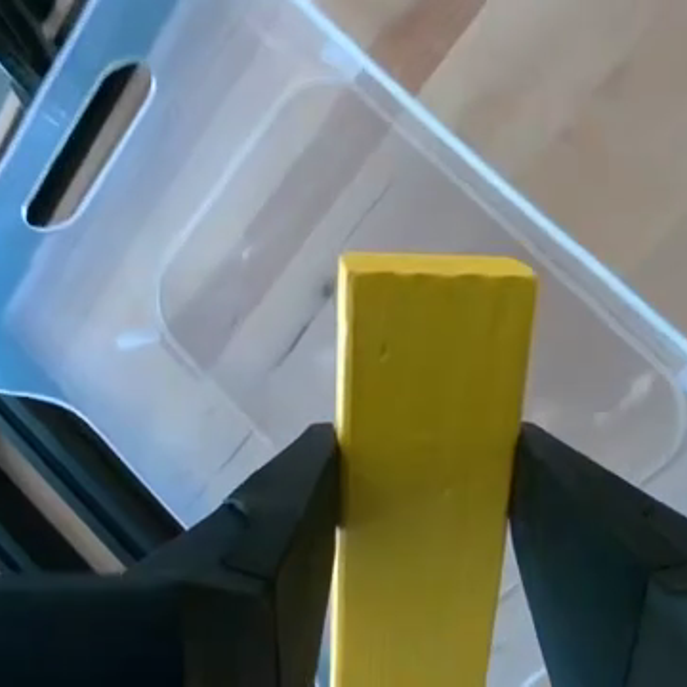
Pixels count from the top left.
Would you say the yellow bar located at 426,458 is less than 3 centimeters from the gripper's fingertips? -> yes
